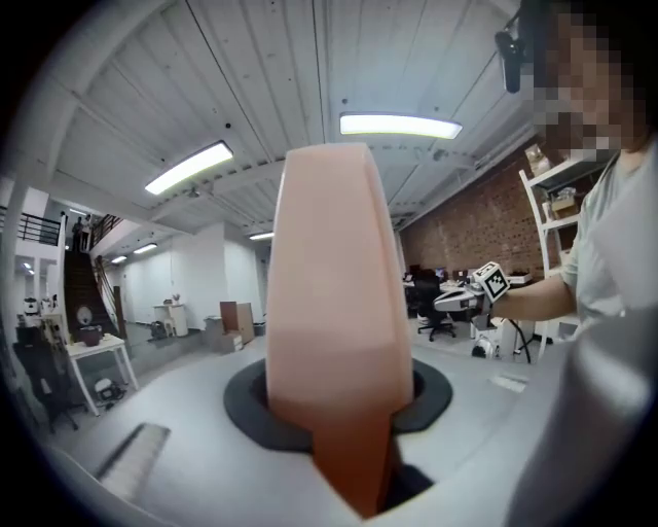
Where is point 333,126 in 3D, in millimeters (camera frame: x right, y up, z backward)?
(-1, 1512, -1397)

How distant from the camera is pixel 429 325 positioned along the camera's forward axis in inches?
98.39

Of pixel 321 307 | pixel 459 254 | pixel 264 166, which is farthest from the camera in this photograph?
pixel 459 254

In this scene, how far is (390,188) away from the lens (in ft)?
9.842

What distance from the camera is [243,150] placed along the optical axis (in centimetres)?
149.2

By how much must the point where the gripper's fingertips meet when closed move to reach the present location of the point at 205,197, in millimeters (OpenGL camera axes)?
(-1957, 1041, -1744)

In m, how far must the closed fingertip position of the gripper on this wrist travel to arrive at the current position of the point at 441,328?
3.186

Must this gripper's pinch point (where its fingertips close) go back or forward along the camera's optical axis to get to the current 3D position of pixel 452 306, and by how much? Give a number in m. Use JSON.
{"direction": "forward", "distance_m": 0.211}

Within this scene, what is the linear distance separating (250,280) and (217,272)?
3.486 ft

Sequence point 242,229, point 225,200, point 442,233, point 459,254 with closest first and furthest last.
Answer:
point 225,200 → point 459,254 → point 442,233 → point 242,229

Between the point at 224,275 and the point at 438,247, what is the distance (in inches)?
199.79

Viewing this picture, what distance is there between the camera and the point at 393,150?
5.977 feet

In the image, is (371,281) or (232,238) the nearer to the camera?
(371,281)

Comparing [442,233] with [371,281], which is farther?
[442,233]

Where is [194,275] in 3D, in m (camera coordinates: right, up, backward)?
(-3.357, -0.319, -3.011)

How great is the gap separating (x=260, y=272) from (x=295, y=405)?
17.041 ft

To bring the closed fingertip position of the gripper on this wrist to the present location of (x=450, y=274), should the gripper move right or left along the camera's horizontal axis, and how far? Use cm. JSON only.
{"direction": "right", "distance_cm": 269.0}

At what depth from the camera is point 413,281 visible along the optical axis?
276.5cm

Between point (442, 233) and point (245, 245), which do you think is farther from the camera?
point (245, 245)

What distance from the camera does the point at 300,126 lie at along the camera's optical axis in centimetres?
133.9

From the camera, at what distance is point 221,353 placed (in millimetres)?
2465

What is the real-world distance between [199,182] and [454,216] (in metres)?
4.669

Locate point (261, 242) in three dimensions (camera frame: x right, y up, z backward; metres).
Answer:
(-2.452, 0.674, -4.981)

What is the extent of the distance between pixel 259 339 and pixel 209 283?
1.765 metres

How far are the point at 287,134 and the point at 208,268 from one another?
3.285 meters

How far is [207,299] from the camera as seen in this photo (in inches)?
117.28

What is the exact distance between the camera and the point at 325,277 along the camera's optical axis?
63mm
